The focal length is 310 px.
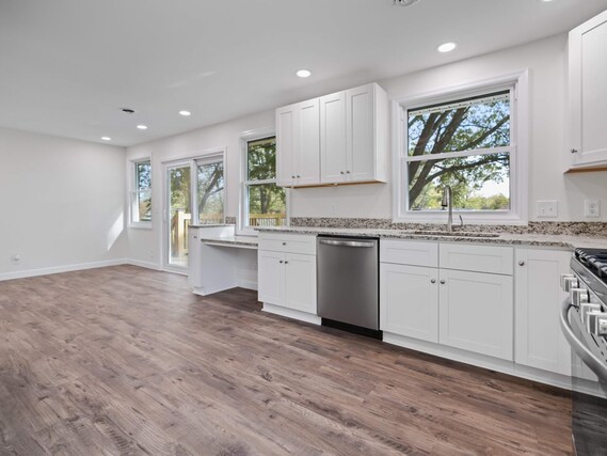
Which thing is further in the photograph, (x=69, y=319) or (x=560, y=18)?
(x=69, y=319)

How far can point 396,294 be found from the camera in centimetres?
251

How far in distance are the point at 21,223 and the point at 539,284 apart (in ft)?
23.1

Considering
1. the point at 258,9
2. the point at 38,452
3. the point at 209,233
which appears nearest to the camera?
the point at 38,452

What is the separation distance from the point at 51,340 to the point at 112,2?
2.72 meters

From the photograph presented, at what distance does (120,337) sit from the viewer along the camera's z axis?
275 centimetres

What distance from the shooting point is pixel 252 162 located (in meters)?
4.59

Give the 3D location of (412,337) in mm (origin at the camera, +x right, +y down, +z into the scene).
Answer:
(876, 884, 2472)

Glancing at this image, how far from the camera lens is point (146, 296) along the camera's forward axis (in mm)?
4101

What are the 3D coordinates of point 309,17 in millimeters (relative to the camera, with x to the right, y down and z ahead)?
(47, -1512, 2221)

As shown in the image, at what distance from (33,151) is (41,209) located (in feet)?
3.29

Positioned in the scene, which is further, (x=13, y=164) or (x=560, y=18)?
(x=13, y=164)

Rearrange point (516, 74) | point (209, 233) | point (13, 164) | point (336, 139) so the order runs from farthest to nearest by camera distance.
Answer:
point (13, 164), point (209, 233), point (336, 139), point (516, 74)

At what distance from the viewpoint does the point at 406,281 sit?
2448 mm

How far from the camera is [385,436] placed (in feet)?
5.03

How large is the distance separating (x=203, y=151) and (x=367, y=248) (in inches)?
142

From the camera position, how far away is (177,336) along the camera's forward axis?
109 inches

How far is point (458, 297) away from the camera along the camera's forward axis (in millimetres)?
2218

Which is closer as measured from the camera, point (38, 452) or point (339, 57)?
point (38, 452)

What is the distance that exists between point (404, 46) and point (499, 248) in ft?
5.89

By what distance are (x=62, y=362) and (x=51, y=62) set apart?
264cm

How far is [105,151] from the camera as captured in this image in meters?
6.26

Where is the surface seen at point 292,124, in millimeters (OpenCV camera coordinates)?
(-120, -1175, 3507)
